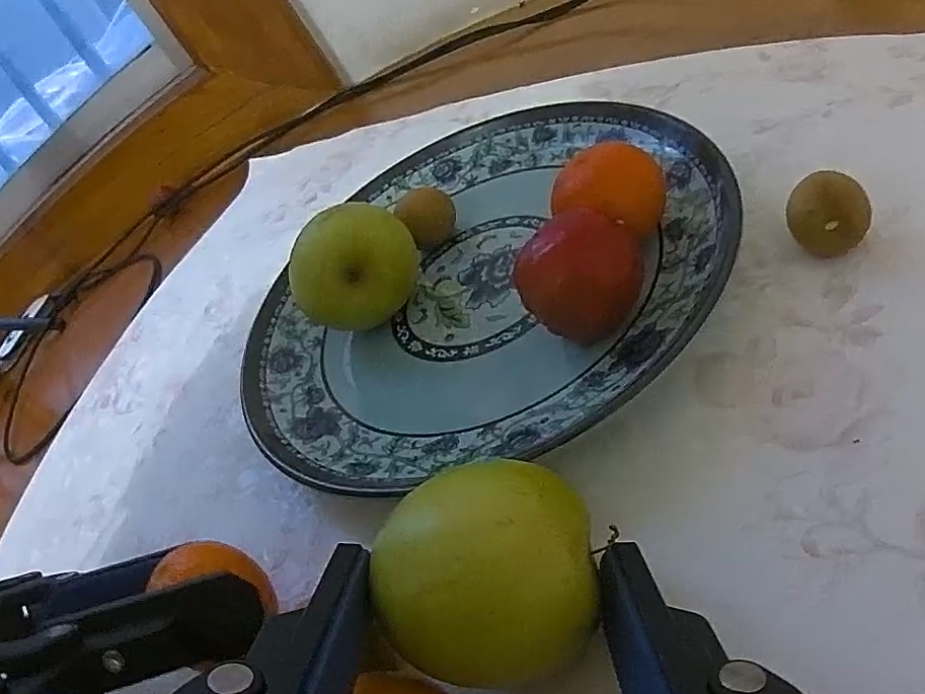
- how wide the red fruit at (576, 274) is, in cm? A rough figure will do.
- About 3 centimeters.
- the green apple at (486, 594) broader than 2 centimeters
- Yes.
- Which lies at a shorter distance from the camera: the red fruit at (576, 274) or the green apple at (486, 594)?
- The green apple is the nearer one.
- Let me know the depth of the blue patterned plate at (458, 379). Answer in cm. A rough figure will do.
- Estimated at 18 centimeters.
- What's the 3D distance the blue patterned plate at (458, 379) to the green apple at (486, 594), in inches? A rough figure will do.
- Somewhere around 4 inches.
